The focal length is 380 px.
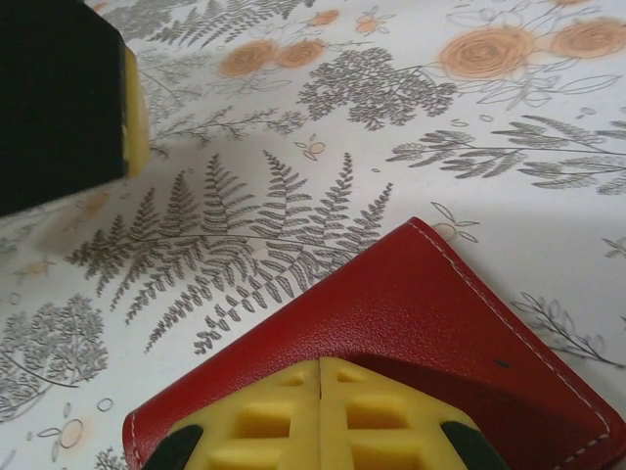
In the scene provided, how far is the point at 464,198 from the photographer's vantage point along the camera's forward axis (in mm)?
124

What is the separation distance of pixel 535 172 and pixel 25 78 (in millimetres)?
138

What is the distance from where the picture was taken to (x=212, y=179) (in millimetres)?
168

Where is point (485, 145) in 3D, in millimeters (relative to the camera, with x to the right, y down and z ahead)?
(60, -31, 133)

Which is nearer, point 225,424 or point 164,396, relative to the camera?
point 225,424

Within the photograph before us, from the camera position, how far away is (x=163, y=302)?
138mm

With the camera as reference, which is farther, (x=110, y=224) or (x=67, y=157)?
(x=110, y=224)

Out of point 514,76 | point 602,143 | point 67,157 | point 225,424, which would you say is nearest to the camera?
point 225,424

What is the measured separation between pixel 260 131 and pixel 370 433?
14.6cm

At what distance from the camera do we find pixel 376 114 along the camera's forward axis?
6.31 inches

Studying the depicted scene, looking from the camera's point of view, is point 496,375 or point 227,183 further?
point 227,183

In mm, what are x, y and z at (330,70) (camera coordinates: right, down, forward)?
(7, -82, 189)

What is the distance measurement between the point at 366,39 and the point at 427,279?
0.478 ft

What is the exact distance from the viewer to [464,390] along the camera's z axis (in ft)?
0.28

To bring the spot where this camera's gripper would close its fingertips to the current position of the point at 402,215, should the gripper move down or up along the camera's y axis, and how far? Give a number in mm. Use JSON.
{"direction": "up", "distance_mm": 42}

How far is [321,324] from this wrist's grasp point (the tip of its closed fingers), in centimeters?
1.5

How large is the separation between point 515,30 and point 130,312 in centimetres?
19.6

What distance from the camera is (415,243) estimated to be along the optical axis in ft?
0.35

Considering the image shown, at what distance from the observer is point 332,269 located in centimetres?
12.5

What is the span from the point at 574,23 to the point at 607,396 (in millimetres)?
148

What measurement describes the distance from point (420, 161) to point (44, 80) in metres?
0.11

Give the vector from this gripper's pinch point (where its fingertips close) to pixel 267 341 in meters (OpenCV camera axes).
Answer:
(-0.014, -0.006, 0.012)

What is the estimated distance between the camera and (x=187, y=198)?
0.543 ft

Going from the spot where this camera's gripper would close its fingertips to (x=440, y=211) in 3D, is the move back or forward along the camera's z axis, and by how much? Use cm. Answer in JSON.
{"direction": "forward", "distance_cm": 3.0}

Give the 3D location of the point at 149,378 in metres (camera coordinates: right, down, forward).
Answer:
(-0.054, 0.046, 0.123)

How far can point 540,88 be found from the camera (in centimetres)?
14.1

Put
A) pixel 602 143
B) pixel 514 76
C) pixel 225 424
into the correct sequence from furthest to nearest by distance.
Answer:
pixel 514 76 > pixel 602 143 > pixel 225 424
